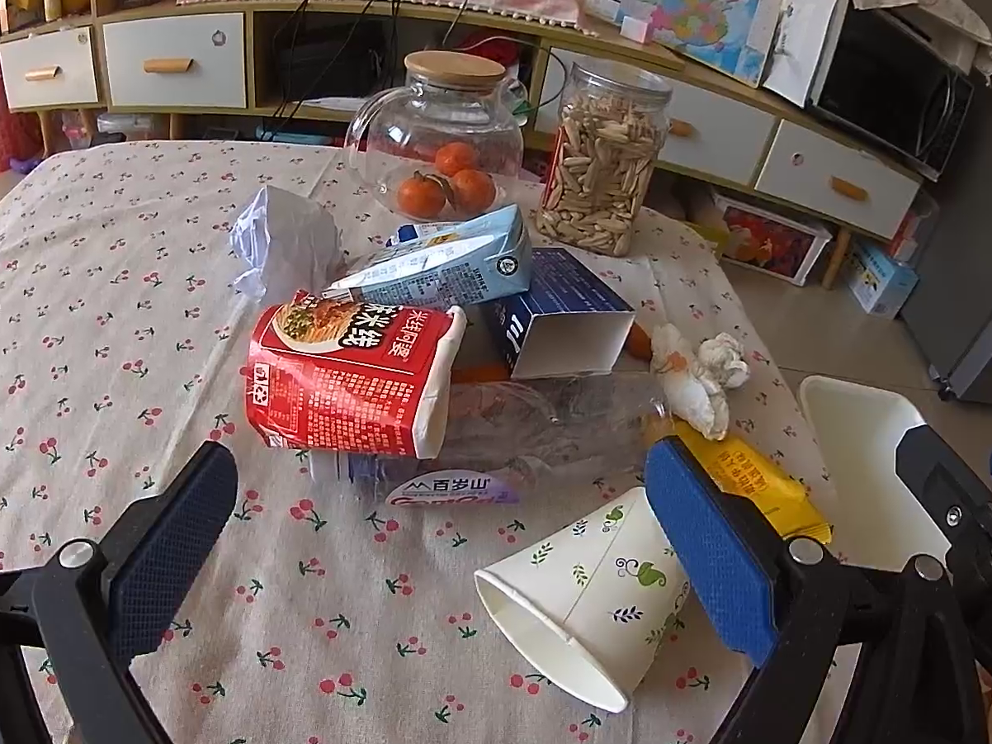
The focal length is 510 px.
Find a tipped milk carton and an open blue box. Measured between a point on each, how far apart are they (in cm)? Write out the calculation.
Tipped milk carton: pixel (452, 259), depth ≈ 26.5 cm
Open blue box: pixel (562, 316), depth ≈ 25.1 cm
Difference in the image plane ≈ 6.2 cm
Depth difference = 26.5 - 25.1 = 1.4 cm
Total distance = √(difference in the image plane² + depth difference²) = √(6.2² + 1.4²) = 6.4 cm
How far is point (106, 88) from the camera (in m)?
0.889
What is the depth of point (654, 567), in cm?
16.8
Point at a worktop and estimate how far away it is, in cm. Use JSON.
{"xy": [40, 353], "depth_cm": 26.4}
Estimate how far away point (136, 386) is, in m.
0.260
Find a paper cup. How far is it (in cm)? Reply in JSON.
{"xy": [588, 589], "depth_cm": 16.3}
